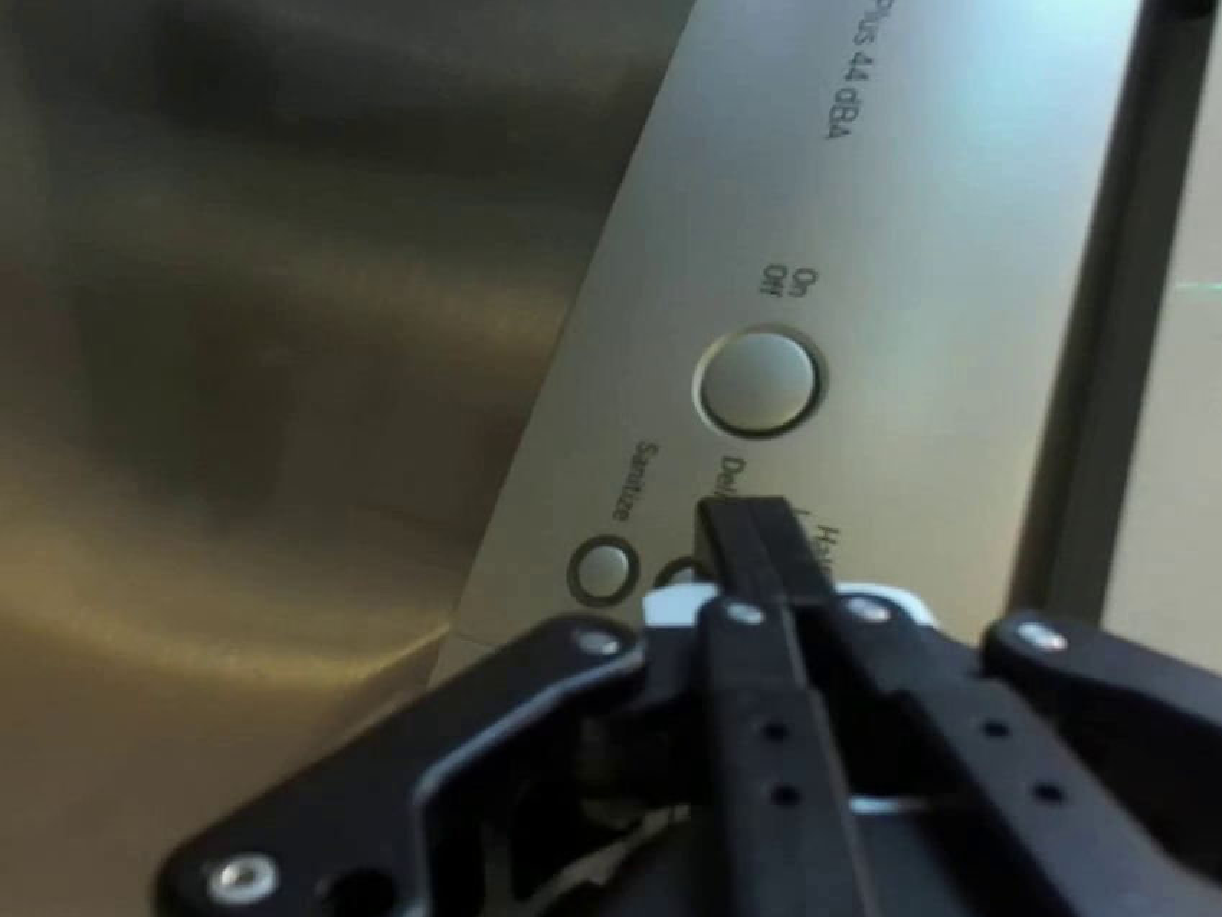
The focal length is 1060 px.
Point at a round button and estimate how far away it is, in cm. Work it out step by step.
Pixel: (760, 379)
Opposite edges: (700, 383), (818, 383)
Apparent size = 818 - 700 = 118 px
True size ≈ 2.0 cm
Distance = focal length · true size / apparent size = 1060 · 2.0 / 118 = 18.0 cm
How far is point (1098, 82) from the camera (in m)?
0.193
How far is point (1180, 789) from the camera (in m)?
0.107
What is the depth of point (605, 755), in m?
0.122
